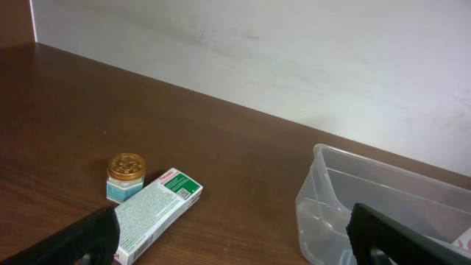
[request] For alignment with the gold lid, is a rightward move of the end effector required?
[reply] No.
[request] In the direction the fingers point, how far is the box located at (148, 213) ahead of the jaws?
[reply] Approximately 115 millimeters.
[request] The gripper must shift which way to line up with the box located at (148, 213), left or right?
[reply] From what I can see, left.
